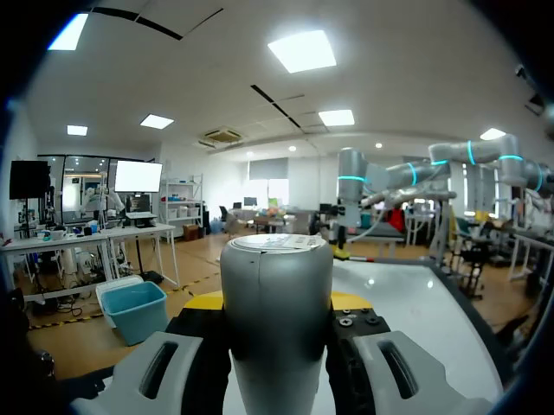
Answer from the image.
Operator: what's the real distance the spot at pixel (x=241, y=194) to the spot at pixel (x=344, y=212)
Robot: 5.62 meters
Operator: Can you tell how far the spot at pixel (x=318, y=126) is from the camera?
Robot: 3.56 meters
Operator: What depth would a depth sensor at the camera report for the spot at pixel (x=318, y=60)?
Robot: 1.45 meters
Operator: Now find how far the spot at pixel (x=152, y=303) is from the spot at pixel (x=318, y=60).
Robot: 2.71 meters
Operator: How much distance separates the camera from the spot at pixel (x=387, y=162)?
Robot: 4.23 meters
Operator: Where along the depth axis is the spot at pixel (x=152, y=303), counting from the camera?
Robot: 0.93 meters
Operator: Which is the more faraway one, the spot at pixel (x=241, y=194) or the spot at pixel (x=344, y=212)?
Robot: the spot at pixel (x=241, y=194)
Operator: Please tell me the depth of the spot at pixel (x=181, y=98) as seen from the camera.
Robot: 2.12 meters
